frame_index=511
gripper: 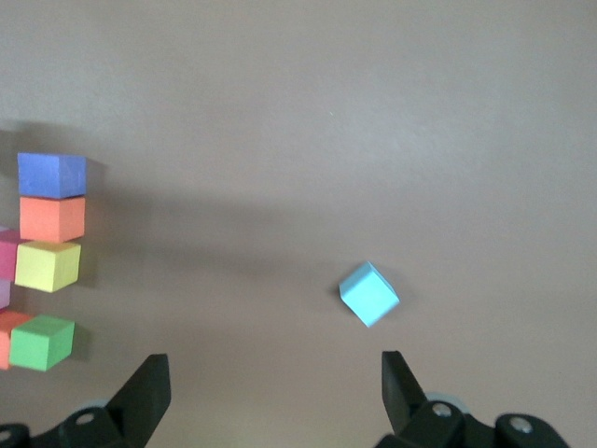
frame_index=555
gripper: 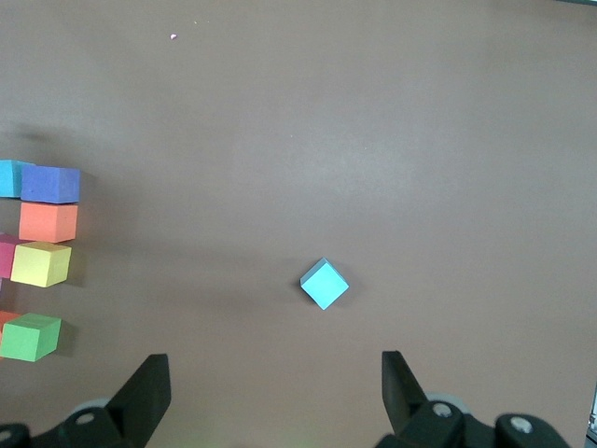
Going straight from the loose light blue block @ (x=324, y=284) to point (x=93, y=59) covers 0.569 m.
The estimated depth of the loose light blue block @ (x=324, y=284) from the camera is 0.620 m.
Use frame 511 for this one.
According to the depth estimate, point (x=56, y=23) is 0.531 m from the camera.
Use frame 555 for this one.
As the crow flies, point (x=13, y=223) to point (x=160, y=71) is 0.388 m.
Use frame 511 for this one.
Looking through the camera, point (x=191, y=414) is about 0.628 m away.
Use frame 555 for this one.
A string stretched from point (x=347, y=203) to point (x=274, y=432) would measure 0.468 m.
